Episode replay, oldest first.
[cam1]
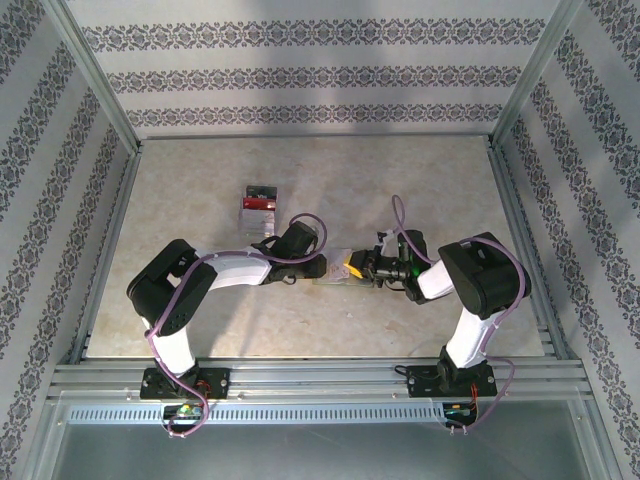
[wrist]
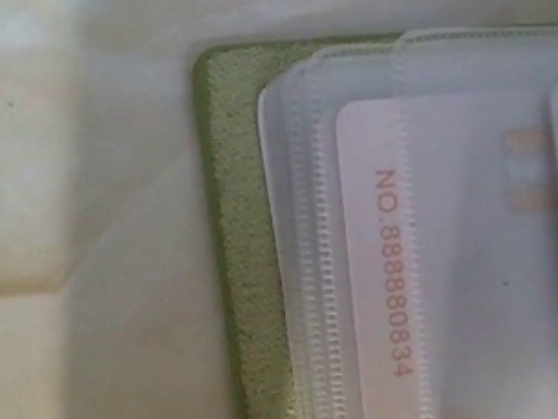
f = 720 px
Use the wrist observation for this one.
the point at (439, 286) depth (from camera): 9.4 centimeters
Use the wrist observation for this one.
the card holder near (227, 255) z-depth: 9.5 centimeters
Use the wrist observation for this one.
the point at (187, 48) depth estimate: 9.4 centimeters
